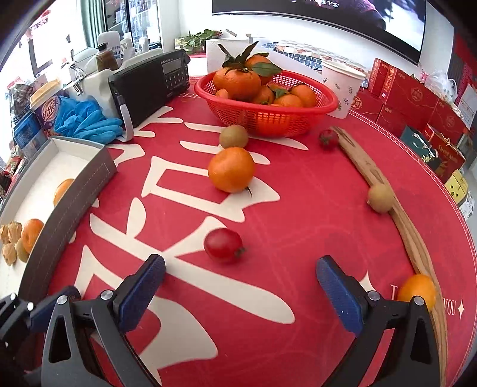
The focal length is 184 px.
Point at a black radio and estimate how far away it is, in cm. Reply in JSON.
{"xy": [149, 86], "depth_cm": 20.2}
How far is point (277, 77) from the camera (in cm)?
23.0
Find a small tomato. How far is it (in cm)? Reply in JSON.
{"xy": [328, 138], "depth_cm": 17.3}
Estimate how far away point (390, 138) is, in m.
0.224
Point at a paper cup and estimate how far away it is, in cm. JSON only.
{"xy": [343, 86], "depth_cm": 19.1}
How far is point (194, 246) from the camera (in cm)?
12.1
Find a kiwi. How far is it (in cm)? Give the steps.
Location: (233, 136)
Endpoints: (219, 137), (248, 135)
Apparent size = √((248 − 219)² + (137 − 135)²) = 29 px
Actual size ≈ 2.8 cm
Distance = focal length × actual size / apparent size = 184 × 2.8 / 29 = 17.8 cm
